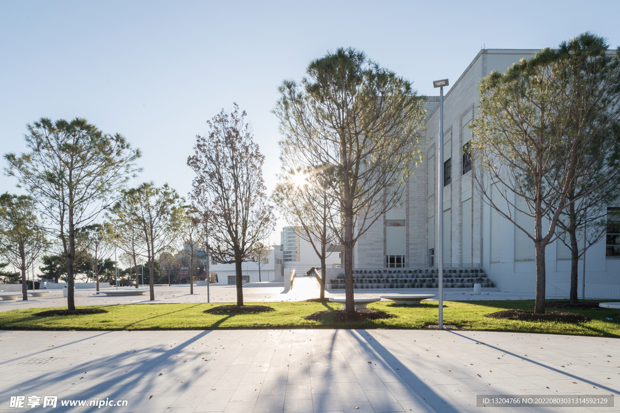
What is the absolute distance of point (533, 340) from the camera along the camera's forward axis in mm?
10211

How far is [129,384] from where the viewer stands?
21.0 ft

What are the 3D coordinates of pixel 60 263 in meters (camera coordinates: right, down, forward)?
(-34.17, 7.76, 53.09)

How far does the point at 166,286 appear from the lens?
58125 millimetres

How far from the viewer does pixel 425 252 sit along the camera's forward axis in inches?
1827

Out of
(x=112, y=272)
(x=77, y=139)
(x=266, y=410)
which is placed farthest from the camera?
(x=112, y=272)

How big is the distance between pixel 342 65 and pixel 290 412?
1094cm

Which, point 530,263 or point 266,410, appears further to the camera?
point 530,263

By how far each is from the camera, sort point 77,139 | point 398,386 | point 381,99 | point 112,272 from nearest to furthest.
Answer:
point 398,386
point 381,99
point 77,139
point 112,272

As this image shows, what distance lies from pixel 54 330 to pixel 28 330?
37.0 inches

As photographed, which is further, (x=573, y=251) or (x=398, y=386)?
(x=573, y=251)

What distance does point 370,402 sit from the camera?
5.44 m

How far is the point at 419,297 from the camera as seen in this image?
1833 centimetres

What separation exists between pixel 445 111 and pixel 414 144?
100 feet

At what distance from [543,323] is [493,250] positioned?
67.3 feet

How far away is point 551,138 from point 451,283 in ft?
66.0

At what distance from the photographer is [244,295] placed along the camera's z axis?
93.9 feet

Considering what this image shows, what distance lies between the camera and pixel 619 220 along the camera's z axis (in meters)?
19.3

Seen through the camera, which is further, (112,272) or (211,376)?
(112,272)

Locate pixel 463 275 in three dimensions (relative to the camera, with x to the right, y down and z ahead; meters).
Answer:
(12.97, 5.86, 32.72)

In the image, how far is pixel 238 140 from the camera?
663 inches

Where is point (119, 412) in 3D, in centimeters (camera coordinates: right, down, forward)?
(-256, 276, 521)

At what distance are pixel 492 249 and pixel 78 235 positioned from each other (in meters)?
29.7
